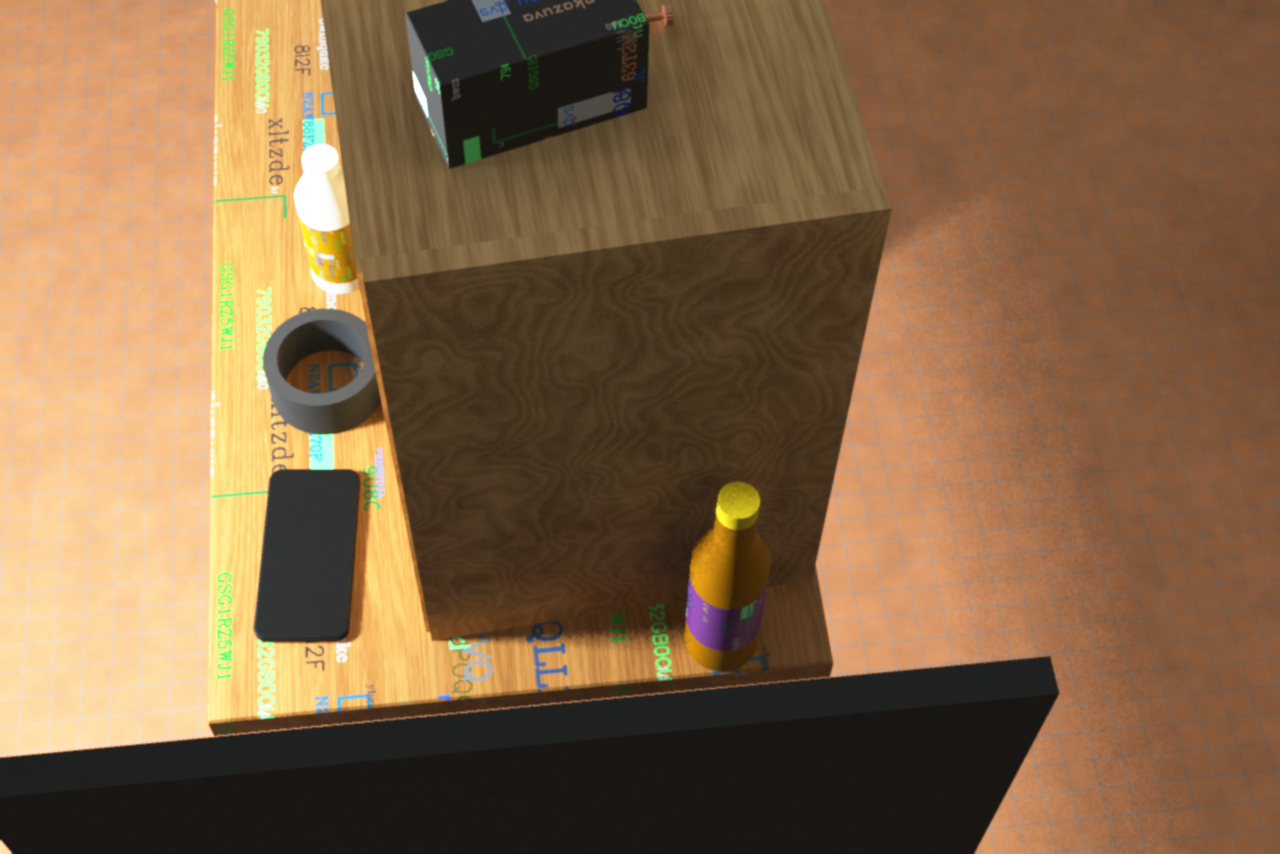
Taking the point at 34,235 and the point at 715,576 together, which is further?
the point at 34,235

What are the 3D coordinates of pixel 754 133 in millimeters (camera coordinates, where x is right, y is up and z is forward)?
(71, 181, 1139)

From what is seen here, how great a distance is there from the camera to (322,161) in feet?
5.100

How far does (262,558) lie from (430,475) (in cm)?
31.1

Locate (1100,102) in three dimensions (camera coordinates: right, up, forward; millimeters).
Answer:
(745, 525, 2983)

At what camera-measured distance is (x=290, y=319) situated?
1.602 meters

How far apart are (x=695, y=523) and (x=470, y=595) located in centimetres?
18.7

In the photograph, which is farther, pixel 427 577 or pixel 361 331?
pixel 361 331

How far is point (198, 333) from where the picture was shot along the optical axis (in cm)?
272.1

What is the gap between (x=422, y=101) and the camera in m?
1.130

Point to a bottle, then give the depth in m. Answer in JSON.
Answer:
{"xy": [326, 220], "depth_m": 1.584}

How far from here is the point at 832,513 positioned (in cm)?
258.1

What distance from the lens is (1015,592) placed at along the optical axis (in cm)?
252.2

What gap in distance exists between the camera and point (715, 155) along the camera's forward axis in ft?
3.704

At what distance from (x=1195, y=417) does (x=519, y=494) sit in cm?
162.1

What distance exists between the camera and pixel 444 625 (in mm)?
1479

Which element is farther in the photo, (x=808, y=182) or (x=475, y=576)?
(x=475, y=576)

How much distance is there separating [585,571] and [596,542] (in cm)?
4.7
